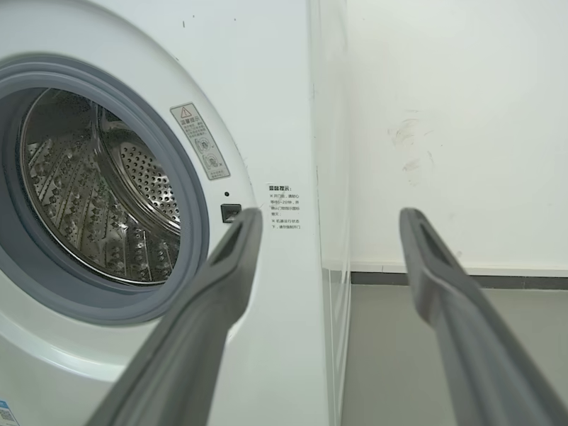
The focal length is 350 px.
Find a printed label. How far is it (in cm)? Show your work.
Location: (184, 113)
Edge pixels: (181, 106), (222, 177)
Size in the image = √((222 - 181)² + (177 - 106)²) = 82 px
True size ≈ 8.2 cm
Distance = focal length · true size / size in the image = 350 · 8.2 / 82 = 35.0 cm
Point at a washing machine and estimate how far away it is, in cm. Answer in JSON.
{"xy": [109, 79], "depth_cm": 34.9}
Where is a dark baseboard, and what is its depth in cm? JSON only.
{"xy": [364, 278], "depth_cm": 108.6}
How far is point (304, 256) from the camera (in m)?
0.370
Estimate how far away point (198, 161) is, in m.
0.370
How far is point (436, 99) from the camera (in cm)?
88.9
